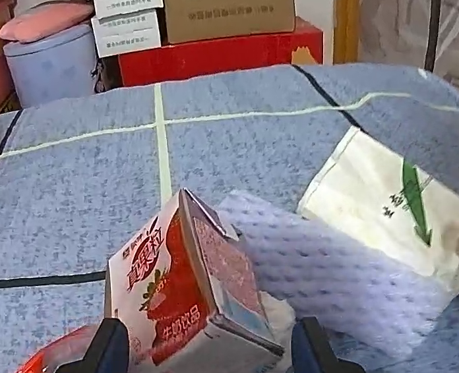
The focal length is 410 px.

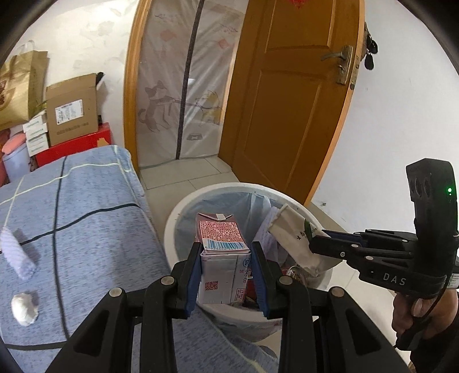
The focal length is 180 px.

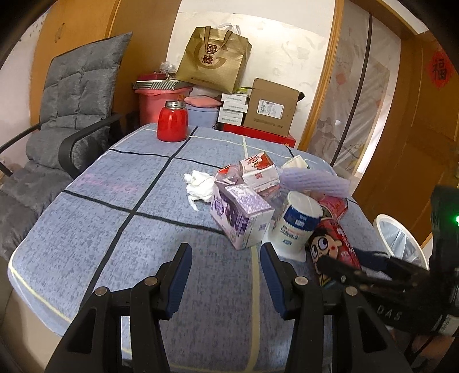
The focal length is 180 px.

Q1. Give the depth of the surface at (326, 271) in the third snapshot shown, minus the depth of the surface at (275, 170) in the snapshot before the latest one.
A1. -770 millimeters.

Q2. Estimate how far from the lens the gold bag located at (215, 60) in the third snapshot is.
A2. About 600 millimeters.

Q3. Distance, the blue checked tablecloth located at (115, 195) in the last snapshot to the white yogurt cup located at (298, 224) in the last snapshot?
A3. About 243 millimeters.

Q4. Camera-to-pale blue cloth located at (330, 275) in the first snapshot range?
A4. About 159 millimeters.

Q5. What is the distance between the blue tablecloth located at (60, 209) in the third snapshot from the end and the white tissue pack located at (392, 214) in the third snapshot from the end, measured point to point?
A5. About 200 millimeters.

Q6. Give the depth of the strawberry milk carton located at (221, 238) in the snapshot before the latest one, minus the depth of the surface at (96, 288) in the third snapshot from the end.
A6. -66 millimeters.

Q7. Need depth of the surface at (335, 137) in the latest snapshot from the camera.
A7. About 1184 millimeters.

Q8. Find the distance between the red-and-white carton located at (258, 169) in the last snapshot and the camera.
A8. About 249 millimeters.

